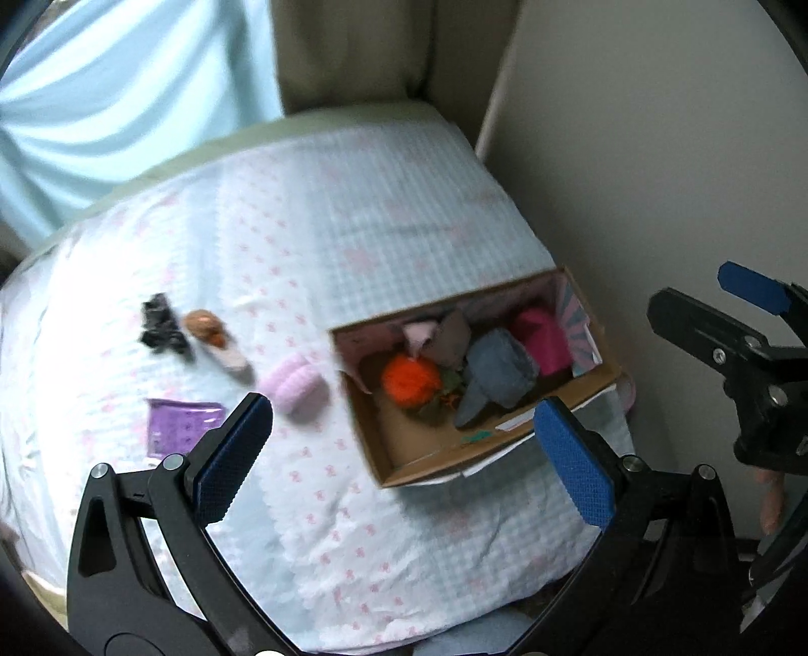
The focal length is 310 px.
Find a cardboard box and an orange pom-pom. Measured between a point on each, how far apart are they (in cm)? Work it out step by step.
Cardboard box: at (405, 449), depth ≈ 38.2 cm
Orange pom-pom: at (410, 383), depth ≈ 37.3 cm
Offset in the image plane ≈ 9.4 cm
Depth offset = 38.2 - 37.3 = 0.9 cm
Total distance = √(offset in the image plane² + depth offset²) = √(9.4² + 0.9²) = 9.4 cm
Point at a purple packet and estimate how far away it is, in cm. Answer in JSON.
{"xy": [178, 424], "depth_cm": 37.3}
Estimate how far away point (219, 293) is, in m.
0.461
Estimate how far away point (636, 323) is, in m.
0.485
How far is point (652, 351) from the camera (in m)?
0.453
